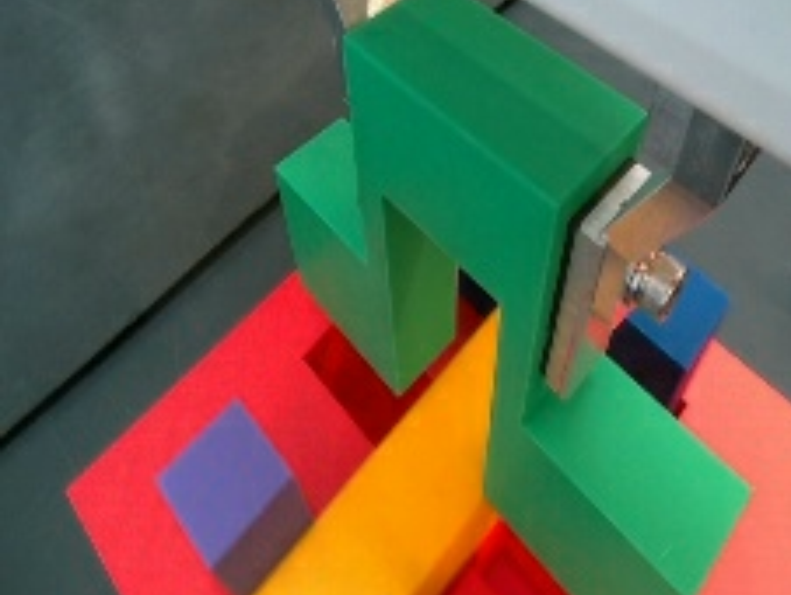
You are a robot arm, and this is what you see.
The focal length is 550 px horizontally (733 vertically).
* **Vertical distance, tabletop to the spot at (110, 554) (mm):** 54
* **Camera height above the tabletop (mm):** 254
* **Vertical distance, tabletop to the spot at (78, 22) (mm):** 91
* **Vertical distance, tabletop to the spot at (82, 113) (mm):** 69
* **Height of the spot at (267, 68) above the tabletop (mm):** 46
